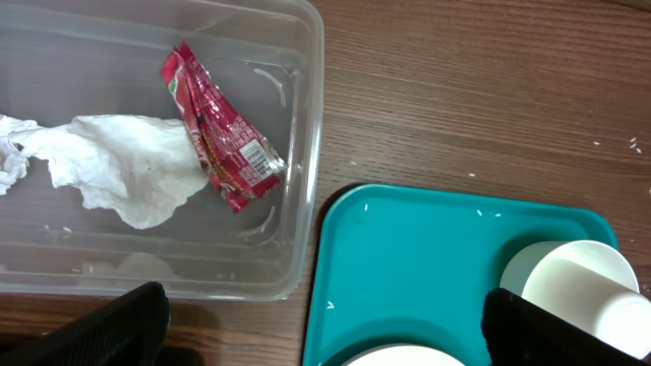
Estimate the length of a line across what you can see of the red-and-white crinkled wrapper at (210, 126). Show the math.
Physical size ≈ 13.3 cm
Edges: (162, 66), (264, 193)
Size in the image = √((264 - 162)² + (193 - 66)²) = 163 px
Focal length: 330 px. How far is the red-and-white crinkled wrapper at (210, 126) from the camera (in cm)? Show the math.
Distance from the camera = focal length × physical size / size in the image = 330 × 13.3 / 163 = 26.9 cm
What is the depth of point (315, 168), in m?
0.20
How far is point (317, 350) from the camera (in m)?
0.31
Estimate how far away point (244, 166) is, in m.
0.28
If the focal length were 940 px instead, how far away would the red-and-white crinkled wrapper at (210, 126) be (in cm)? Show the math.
Distance from the camera = focal length × physical size / size in the image = 940 × 13.3 / 163 = 76.7 cm
